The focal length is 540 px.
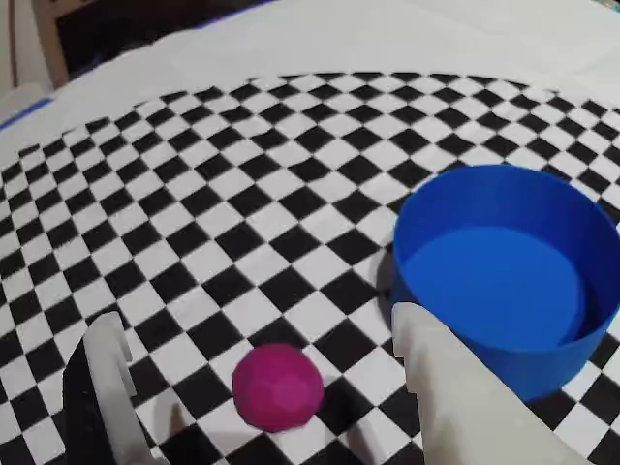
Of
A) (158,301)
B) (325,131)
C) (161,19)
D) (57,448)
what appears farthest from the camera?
(161,19)

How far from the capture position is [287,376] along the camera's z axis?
0.177 metres

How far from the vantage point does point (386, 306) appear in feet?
0.763

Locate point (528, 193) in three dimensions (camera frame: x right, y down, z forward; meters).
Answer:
(0.086, -0.017, 0.240)

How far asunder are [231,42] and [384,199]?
244mm

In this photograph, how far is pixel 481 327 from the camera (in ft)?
0.729

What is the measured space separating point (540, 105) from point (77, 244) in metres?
0.317

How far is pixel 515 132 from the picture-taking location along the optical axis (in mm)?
323

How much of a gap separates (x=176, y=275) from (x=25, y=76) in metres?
1.062

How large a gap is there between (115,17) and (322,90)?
86.5 centimetres

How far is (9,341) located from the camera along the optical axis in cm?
21.8

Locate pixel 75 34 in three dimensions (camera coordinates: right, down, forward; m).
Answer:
(-0.590, -0.419, 0.926)

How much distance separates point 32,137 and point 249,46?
20.3 centimetres

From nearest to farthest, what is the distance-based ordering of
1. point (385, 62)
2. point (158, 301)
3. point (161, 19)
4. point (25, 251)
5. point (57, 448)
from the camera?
point (57, 448) < point (158, 301) < point (25, 251) < point (385, 62) < point (161, 19)

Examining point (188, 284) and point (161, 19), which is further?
point (161, 19)

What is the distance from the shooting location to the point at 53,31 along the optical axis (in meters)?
0.718

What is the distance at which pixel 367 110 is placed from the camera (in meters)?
0.341

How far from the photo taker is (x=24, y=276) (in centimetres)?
24.9

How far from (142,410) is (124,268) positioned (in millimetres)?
85

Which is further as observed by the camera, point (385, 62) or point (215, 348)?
point (385, 62)

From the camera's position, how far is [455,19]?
452mm

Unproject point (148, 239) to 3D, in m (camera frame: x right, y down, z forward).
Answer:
(-0.106, 0.006, 0.267)

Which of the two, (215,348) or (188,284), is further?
(188,284)
